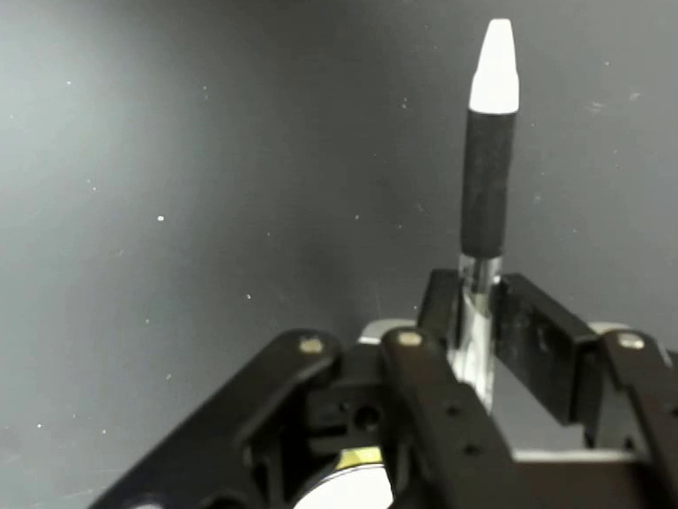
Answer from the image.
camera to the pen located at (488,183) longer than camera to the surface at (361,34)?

nope

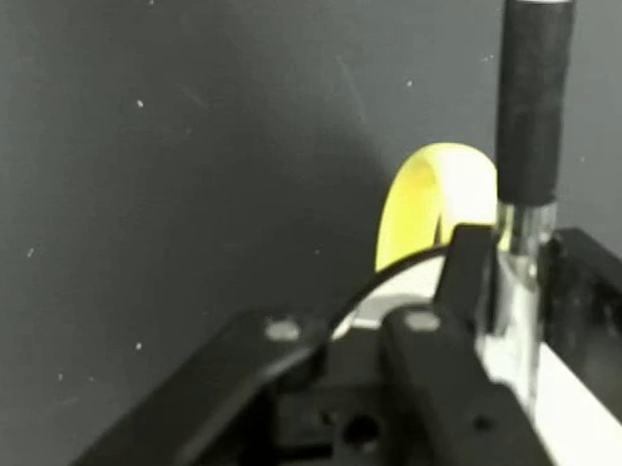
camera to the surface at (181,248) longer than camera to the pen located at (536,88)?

yep

